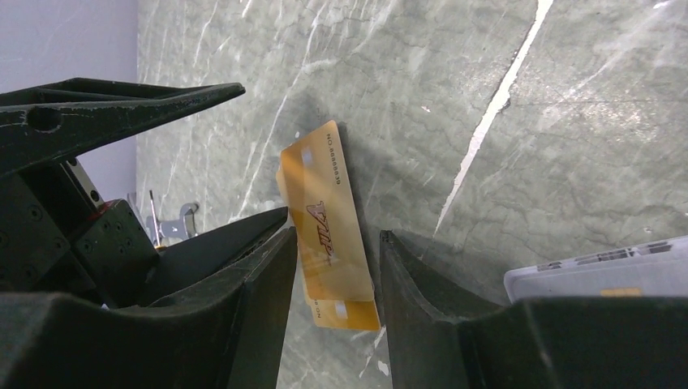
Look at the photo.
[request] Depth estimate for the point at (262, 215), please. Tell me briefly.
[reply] The distance from the camera to the point at (262, 215) is 20.4 cm.
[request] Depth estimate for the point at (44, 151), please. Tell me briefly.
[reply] The distance from the camera to the point at (44, 151) is 11.4 cm.
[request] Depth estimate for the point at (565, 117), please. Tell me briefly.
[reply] The distance from the camera to the point at (565, 117) is 9.7 cm.
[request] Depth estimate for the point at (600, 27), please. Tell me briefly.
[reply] The distance from the camera to the point at (600, 27) is 8.9 cm.
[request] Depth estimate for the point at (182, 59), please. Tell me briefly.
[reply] The distance from the camera to the point at (182, 59) is 33.7 cm.
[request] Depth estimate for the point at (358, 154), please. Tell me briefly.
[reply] The distance from the camera to the point at (358, 154) is 16.2 cm.
